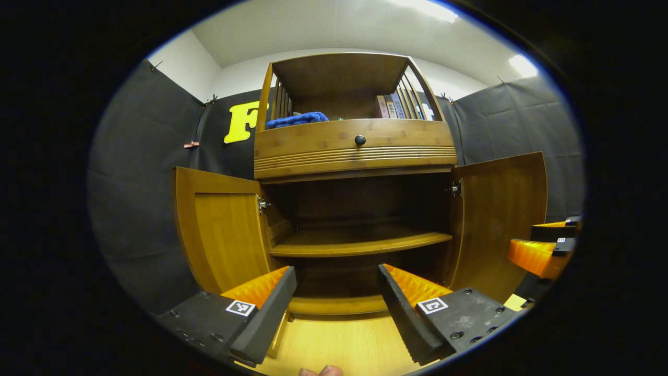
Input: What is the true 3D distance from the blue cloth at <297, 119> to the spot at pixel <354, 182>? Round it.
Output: Around 0.41 m.
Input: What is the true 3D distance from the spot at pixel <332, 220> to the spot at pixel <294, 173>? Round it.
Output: Around 0.41 m.
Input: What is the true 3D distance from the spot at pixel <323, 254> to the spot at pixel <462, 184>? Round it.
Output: Around 0.42 m.
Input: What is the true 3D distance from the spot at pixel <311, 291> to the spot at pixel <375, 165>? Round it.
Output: Around 0.61 m.
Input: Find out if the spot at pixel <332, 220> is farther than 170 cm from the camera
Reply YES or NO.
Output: NO.
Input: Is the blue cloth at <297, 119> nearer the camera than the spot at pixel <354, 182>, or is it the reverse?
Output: The blue cloth at <297, 119>.
